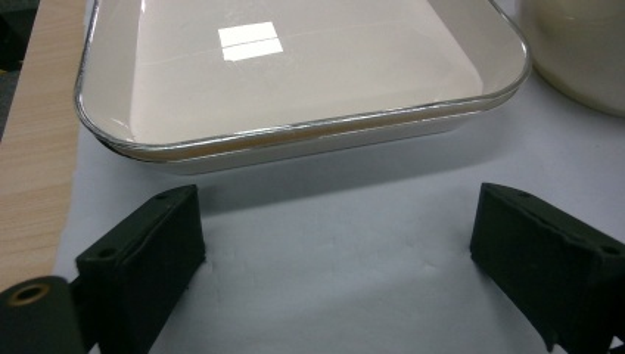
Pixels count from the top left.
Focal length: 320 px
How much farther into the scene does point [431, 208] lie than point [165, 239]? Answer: About 4.1 cm.
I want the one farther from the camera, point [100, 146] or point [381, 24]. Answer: Point [381, 24].
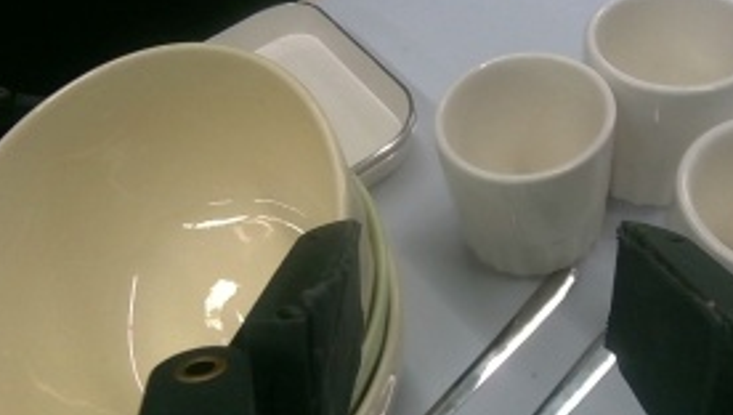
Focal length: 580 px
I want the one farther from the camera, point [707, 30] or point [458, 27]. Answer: Point [458, 27].
